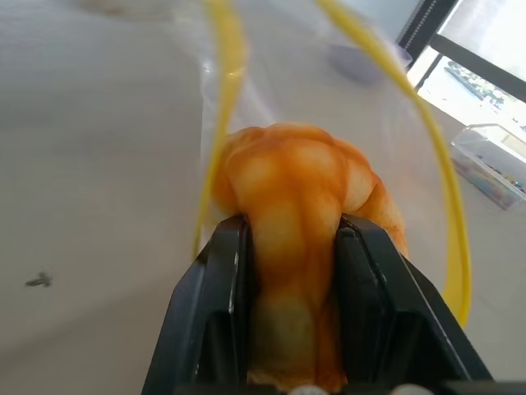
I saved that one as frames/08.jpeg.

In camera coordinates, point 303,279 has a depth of 7.1 cm.
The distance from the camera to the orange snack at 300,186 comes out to 7.7 cm.
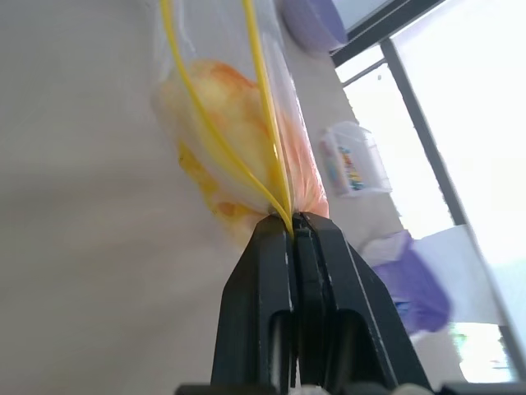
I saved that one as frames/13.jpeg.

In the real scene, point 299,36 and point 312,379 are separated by 54.5 cm, point to point.
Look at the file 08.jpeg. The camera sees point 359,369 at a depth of 6.6 cm.
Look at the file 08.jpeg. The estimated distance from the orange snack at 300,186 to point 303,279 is 2.1 cm.
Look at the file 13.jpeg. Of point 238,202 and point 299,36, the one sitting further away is point 299,36.
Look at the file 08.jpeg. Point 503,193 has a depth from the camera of 35.2 cm.
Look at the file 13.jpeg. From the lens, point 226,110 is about 9.3 cm away.
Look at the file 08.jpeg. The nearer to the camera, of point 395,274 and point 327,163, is point 395,274.
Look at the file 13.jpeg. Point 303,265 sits 6.9 cm from the camera.
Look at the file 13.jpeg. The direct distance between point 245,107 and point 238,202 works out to 2.8 cm.
